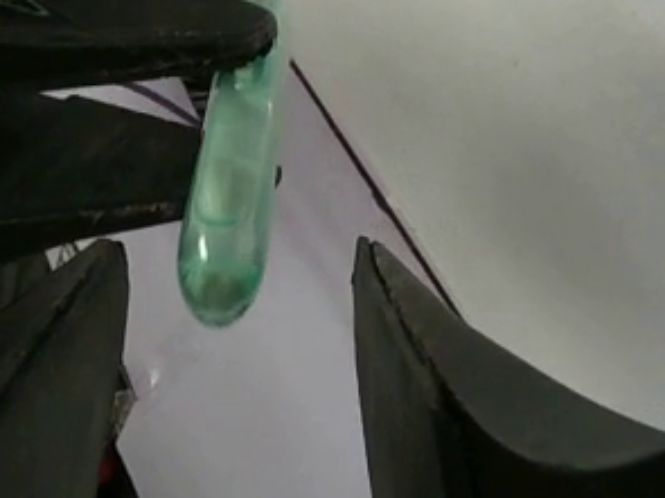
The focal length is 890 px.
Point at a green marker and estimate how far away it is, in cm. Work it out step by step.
Location: (228, 203)
Edge pixels: (201, 151), (275, 161)
Size in pixels = sqrt((275 - 201)**2 + (161 - 151)**2) = 75 px
Actual size ~ 1.2 cm
Distance from the camera = focal length * actual size / size in pixels = 890 * 1.2 / 75 = 14.2 cm
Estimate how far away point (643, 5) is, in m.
0.38
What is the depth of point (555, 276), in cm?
43.5
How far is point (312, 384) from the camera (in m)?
0.64
